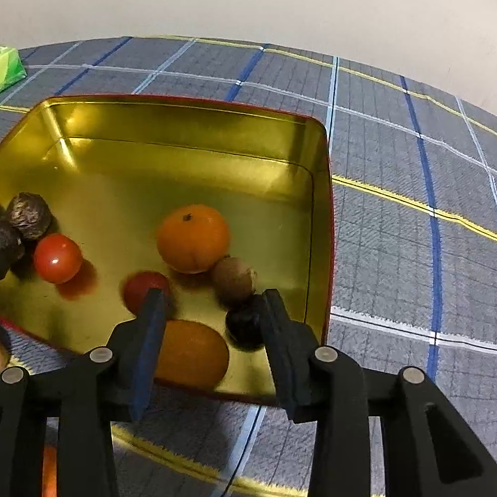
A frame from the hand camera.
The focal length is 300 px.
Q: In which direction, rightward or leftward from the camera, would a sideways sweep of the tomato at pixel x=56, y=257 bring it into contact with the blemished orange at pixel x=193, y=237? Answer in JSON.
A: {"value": "rightward"}
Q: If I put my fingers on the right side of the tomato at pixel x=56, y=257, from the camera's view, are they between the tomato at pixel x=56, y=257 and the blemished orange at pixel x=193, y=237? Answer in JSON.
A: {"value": "yes"}
